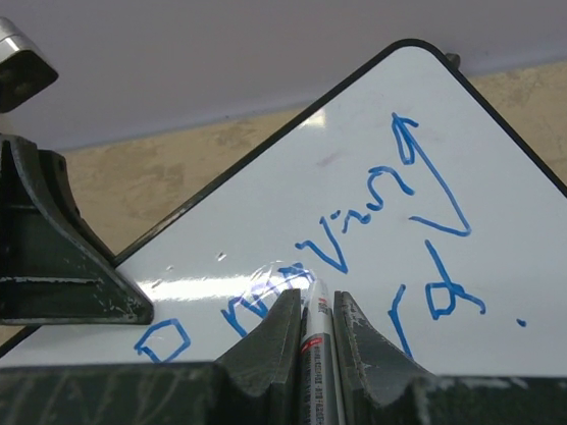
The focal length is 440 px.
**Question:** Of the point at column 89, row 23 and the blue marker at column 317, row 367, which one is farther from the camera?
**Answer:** The point at column 89, row 23.

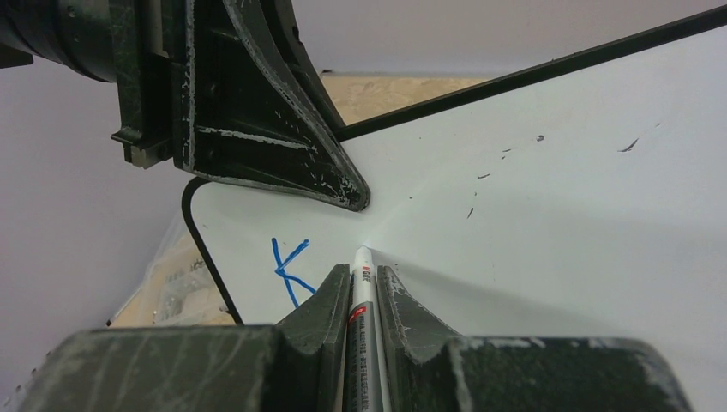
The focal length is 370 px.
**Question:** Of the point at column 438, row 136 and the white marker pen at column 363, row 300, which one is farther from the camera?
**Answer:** The point at column 438, row 136.

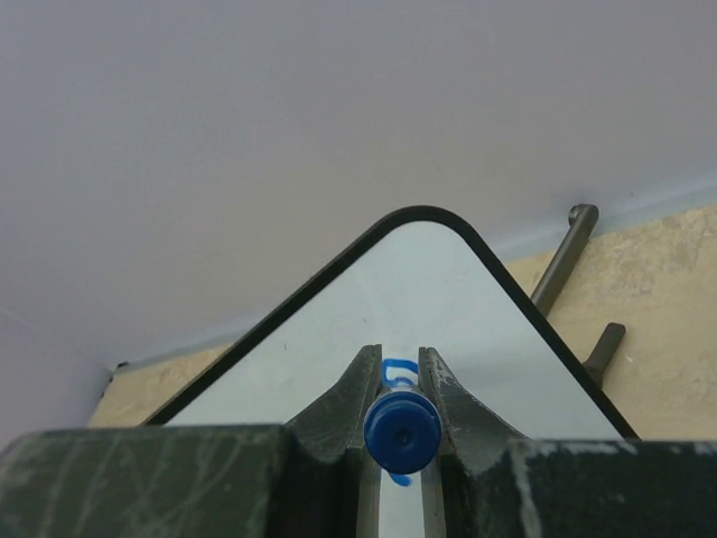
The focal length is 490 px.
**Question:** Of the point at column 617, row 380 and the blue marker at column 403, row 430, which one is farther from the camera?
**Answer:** The point at column 617, row 380.

